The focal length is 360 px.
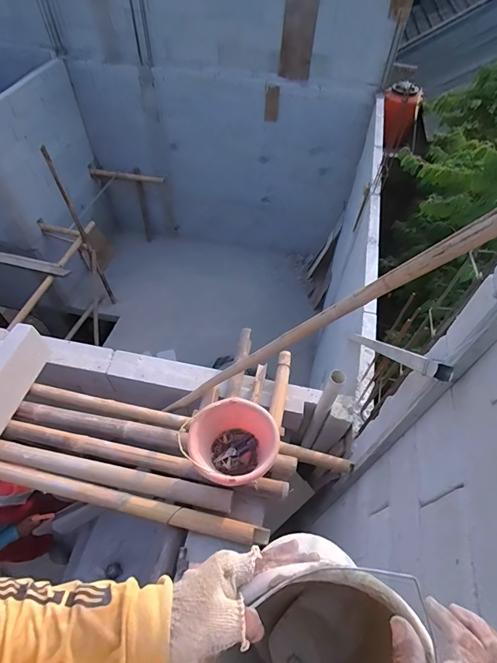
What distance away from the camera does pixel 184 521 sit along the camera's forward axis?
123.3 cm

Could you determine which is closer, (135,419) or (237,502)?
(237,502)

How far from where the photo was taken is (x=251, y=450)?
1.325 meters

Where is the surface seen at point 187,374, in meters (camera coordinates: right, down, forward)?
(-0.285, 0.199, 1.683)

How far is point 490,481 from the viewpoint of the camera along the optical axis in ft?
1.949

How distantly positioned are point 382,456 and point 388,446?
0.219 feet

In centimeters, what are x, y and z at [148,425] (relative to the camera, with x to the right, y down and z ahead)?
(-40.0, 37.5, 144.3)

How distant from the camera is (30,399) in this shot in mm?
1499

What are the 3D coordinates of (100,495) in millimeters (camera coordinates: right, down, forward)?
(-519, 575, 1265)

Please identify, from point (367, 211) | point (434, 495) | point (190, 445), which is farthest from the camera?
point (367, 211)

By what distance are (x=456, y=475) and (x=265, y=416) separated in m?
0.677

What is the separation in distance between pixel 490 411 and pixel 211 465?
92.1 cm

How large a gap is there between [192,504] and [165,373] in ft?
1.991

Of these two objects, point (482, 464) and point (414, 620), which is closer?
point (414, 620)

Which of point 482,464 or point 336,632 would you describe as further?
point 482,464

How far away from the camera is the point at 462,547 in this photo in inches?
24.90

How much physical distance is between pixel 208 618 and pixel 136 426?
1.182 metres

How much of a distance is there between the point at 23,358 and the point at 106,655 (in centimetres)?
131.3

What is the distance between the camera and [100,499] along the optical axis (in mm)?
1252

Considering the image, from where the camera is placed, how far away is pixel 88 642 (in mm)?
323

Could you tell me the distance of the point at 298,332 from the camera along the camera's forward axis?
0.855 meters

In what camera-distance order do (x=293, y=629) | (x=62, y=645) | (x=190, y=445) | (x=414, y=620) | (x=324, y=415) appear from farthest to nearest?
(x=324, y=415) > (x=190, y=445) > (x=293, y=629) > (x=414, y=620) > (x=62, y=645)

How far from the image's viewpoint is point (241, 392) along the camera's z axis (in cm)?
162.6
